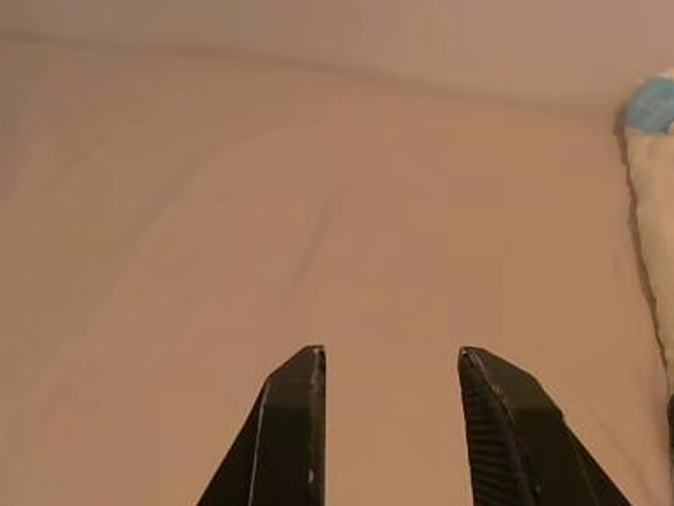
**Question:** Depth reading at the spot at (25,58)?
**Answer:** 940 mm

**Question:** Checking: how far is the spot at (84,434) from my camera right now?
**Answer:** 487 mm

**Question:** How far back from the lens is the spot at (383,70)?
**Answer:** 919 mm

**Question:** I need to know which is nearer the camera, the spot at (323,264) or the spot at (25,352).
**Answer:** the spot at (25,352)

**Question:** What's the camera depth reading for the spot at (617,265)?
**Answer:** 661 mm

